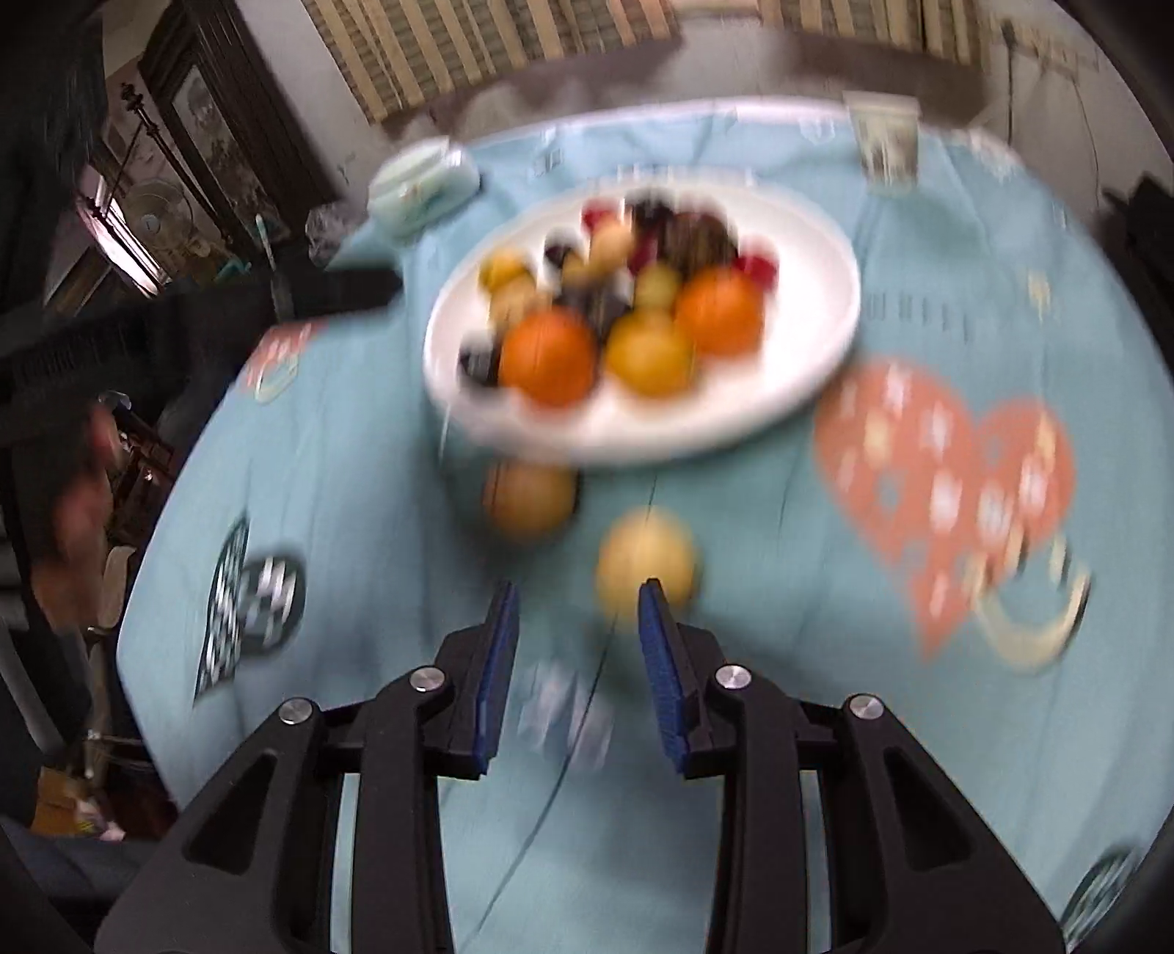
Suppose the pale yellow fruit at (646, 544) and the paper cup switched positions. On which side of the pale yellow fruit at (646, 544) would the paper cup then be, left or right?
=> left
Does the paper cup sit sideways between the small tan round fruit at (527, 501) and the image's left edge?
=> no
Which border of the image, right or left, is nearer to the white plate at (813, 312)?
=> right
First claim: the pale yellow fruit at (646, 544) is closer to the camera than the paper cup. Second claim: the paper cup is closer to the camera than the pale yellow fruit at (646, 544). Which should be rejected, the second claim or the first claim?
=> the second claim
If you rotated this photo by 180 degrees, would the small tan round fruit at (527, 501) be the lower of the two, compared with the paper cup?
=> no
